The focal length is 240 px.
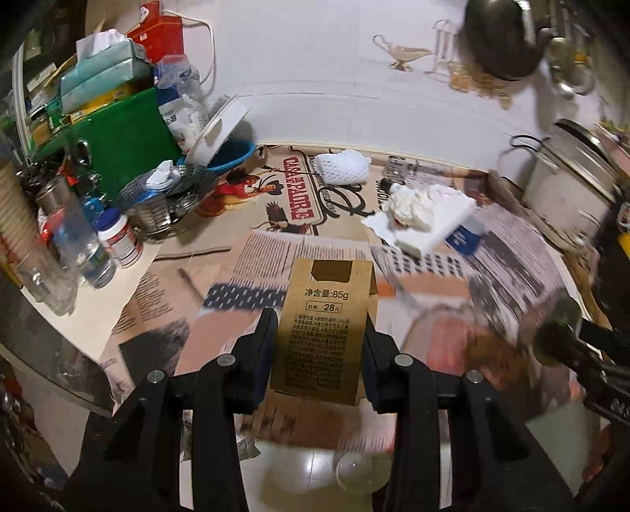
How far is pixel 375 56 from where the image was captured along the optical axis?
0.37 meters

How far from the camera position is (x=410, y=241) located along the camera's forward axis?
1.072 feet

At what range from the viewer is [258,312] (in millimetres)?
269

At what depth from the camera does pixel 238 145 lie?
0.51m

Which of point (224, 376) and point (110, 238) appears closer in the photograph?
point (224, 376)

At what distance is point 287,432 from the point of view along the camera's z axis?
0.18m

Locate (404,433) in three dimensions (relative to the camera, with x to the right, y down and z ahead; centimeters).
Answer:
(2.2, 4.4, 4.4)

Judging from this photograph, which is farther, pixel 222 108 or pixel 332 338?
pixel 222 108

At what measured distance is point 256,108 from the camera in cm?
48.3

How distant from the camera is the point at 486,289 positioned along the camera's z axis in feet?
0.95

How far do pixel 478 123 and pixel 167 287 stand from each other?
0.71m

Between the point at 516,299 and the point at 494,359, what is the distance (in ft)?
0.41

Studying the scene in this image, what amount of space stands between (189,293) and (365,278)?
261 mm

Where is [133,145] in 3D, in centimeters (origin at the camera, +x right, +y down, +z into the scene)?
(-33.3, -19.9, 31.5)

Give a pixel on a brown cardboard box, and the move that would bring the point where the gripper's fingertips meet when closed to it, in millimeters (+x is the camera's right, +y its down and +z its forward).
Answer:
(325, 329), offset (4, -4, -35)

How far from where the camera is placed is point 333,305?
10.0 cm

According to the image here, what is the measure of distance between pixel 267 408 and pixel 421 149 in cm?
59.0

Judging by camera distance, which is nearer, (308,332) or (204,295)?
(308,332)
